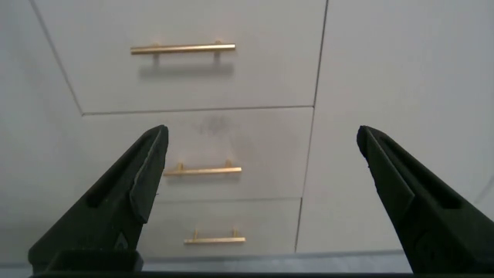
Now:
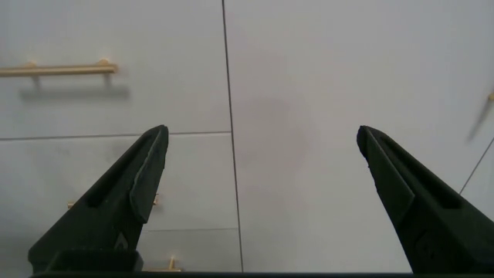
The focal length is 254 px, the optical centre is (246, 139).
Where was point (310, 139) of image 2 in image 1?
[379, 112]
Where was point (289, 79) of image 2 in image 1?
[371, 57]
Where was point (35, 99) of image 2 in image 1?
[153, 75]
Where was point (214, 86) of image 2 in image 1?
[307, 64]
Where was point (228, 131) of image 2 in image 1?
[311, 106]
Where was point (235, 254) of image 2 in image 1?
[292, 227]
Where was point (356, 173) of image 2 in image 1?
[413, 144]
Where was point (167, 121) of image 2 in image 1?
[261, 96]
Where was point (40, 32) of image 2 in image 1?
[174, 15]
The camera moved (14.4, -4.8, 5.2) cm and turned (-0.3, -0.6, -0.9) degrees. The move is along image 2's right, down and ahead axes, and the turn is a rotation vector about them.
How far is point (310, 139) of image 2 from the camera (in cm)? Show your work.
In image 1: (379, 112)
Lens distortion: small
With the camera's turn undone = (379, 112) rotated by (0.3, 0.6, 0.9) degrees = (383, 113)
Shift in x = 383 − 310 = 73 px
Pixels from centre = 383 − 246 = 137 px
Depth = (focal length × move right − pixels from centre × move ahead) / shift = (254 × 14.4 − 137 × 5.2) / 73 = (3657.6 − 712.4) / 73 = 2945.2 / 73 = 40.3 cm
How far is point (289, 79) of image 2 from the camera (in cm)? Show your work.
In image 1: (371, 57)
Lens distortion: small
With the camera's turn undone = (371, 57) rotated by (0.3, 0.6, 0.9) degrees = (376, 57)
Shift in x = 376 − 289 = 87 px
Pixels from centre = 376 − 246 = 130 px
Depth = (focal length × move right − pixels from centre × move ahead) / shift = (254 × 14.4 − 130 × 5.2) / 87 = (3657.6 − 676) / 87 = 2981.6 / 87 = 34.3 cm
